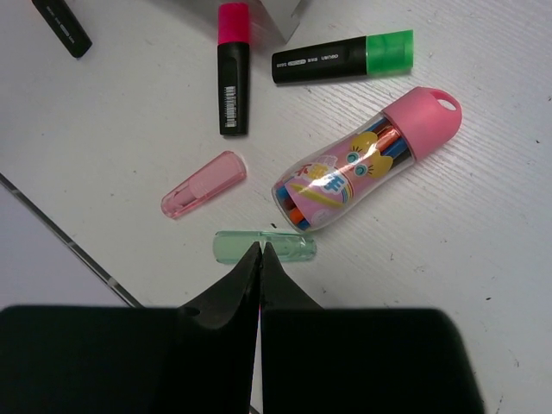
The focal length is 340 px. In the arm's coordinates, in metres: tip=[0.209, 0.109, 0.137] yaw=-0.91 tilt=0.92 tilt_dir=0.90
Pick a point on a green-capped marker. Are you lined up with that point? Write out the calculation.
Green-capped marker: pixel (341, 55)
Spot straight below the gripper: (315, 233)
Offset right in the image ~ 0.022 m
Offset up in the image ~ 0.131 m
Image right, in the arm's axes = (cos(yaw), sin(yaw)) = (cos(-0.91), sin(-0.91)) = (0.614, -0.790)
Image up, in the arm's axes = (-sin(yaw), cos(yaw)) = (0.790, 0.614)
Move = offset right * image right + offset up * image up = 0.022 * (0.614, -0.790) + 0.131 * (0.790, 0.614) = (0.117, 0.063) m
Target = tip + move = (0.209, 0.109) + (0.117, 0.063) = (0.326, 0.172) m
Length of the move = sqrt(0.117**2 + 0.063**2) = 0.133 m
Lined up (within 0.02 m)? 0.133 >= 0.02, so no
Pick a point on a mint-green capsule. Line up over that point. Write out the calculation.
Mint-green capsule: pixel (289, 247)
Spot straight below the gripper: (315, 233)
Offset right in the image ~ -0.018 m
Offset up in the image ~ -0.012 m
Image right, in the arm's axes = (cos(yaw), sin(yaw)) = (cos(-0.91), sin(-0.91)) = (0.614, -0.790)
Image up, in the arm's axes = (-sin(yaw), cos(yaw)) = (0.790, 0.614)
Move = offset right * image right + offset up * image up = -0.018 * (0.614, -0.790) + (-0.012) * (0.790, 0.614) = (-0.021, 0.007) m
Target = tip + move = (0.209, 0.109) + (-0.021, 0.007) = (0.188, 0.116) m
Length of the move = sqrt((-0.021)**2 + 0.007**2) = 0.022 m
Lined up before moving (within 0.02 m)? 0.022 >= 0.02, so no
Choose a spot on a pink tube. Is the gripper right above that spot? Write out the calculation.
Pink tube: pixel (363, 163)
Spot straight below the gripper: (315, 233)
Offset right in the image ~ 0.040 m
Offset up in the image ~ 0.048 m
Image right, in the arm's axes = (cos(yaw), sin(yaw)) = (cos(-0.91), sin(-0.91)) = (0.614, -0.790)
Image up, in the arm's axes = (-sin(yaw), cos(yaw)) = (0.790, 0.614)
Move = offset right * image right + offset up * image up = 0.040 * (0.614, -0.790) + 0.048 * (0.790, 0.614) = (0.062, -0.002) m
Target = tip + move = (0.209, 0.109) + (0.062, -0.002) = (0.271, 0.107) m
Length of the move = sqrt(0.062**2 + (-0.002)**2) = 0.062 m
Lined up (within 0.02 m)? 0.062 >= 0.02, so no
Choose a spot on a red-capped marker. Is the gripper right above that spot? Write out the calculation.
Red-capped marker: pixel (234, 69)
Spot straight below the gripper: (315, 233)
Offset right in the image ~ -0.064 m
Offset up in the image ~ 0.132 m
Image right, in the arm's axes = (cos(yaw), sin(yaw)) = (cos(-0.91), sin(-0.91)) = (0.614, -0.790)
Image up, in the arm's axes = (-sin(yaw), cos(yaw)) = (0.790, 0.614)
Move = offset right * image right + offset up * image up = -0.064 * (0.614, -0.790) + 0.132 * (0.790, 0.614) = (0.065, 0.132) m
Target = tip + move = (0.209, 0.109) + (0.065, 0.132) = (0.274, 0.241) m
Length of the move = sqrt(0.065**2 + 0.132**2) = 0.147 m
Lined up (within 0.02 m)? 0.147 >= 0.02, so no
